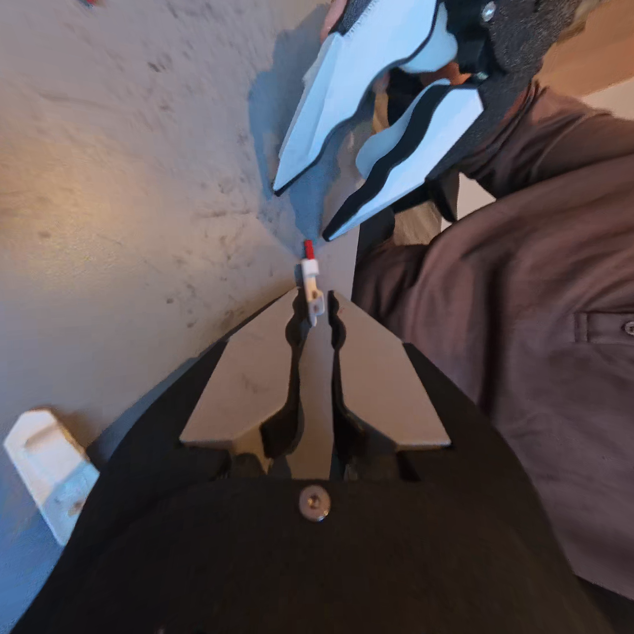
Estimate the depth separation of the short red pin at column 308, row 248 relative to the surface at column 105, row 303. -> 6.8 cm
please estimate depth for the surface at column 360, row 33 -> 10.5 cm
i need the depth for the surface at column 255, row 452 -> 6.7 cm
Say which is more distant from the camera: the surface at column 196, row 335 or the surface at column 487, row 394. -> the surface at column 487, row 394
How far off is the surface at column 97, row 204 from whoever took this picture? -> 8.7 cm
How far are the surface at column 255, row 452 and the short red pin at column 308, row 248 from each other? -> 11.6 cm
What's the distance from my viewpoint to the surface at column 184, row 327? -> 10.6 cm
